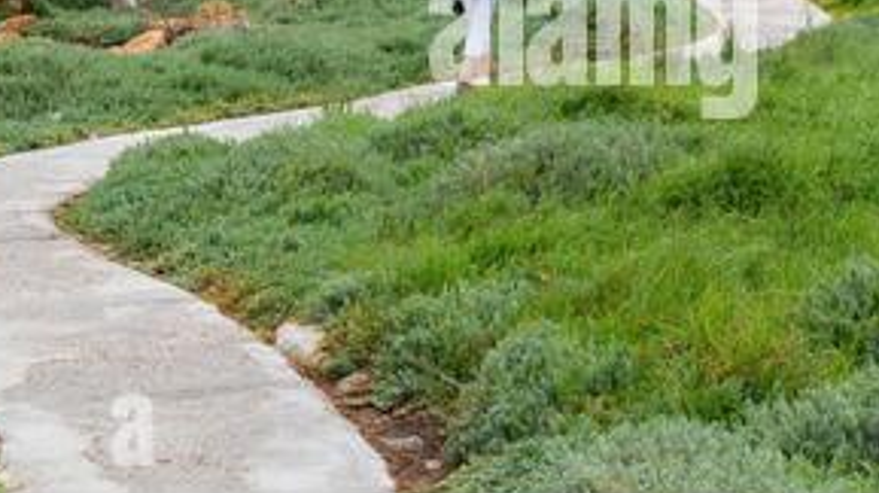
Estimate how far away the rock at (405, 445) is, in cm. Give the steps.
Edge pixels: (381, 444), (424, 444)
True span: about 15.7 cm
Span in pixels = 424 - 381 = 43 px
Focal length: about 1810 px
Distance from the camera = focal length * true span / span in pixels = 1810 * 15.7 / 43 = 660.9 cm
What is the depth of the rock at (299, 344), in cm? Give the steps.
Edge pixels: (274, 344), (325, 344)
True span: about 21.9 cm
Span in pixels = 325 - 274 = 51 px
Distance from the camera = focal length * true span / span in pixels = 1810 * 21.9 / 51 = 777.2 cm
